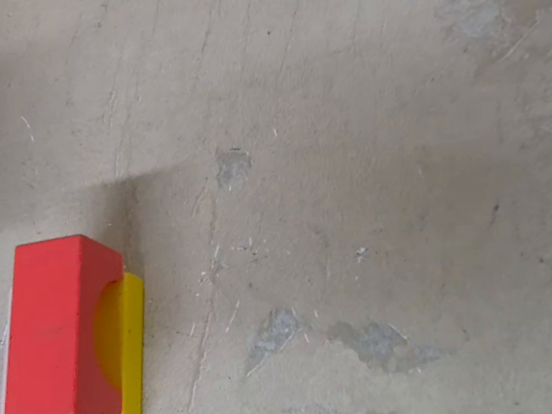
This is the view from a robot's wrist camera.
> Is pixel 36,295 farther from the camera than pixel 370,85, or is it the other way around?
Pixel 370,85.
> In three-dimensional space, how far apart are pixel 370,85 and pixel 476,347 (centimetres)? Round it. Say it as you would aloud.
Ten centimetres.
> Compare pixel 351,260 with pixel 121,6: which one is closer to the camera?
Pixel 351,260.
> As seen in the photo, which lies farther from the camera: pixel 299,185 or pixel 476,347?
Pixel 299,185.
> Please report the distance between the lens and pixel 306,218. Measure in centimetres. Round it. Say it as you would aloud.
Twenty-three centimetres.
> Report the point-to-point distance between pixel 36,295 and pixel 306,218. Measure in centimetres. Round it. Say it as you would aloud.
Eleven centimetres.
> If I drew a straight line from pixel 351,260 to pixel 299,185, how long would it be (centimetres)? Round it. Say it as you would aloud.
Four centimetres.
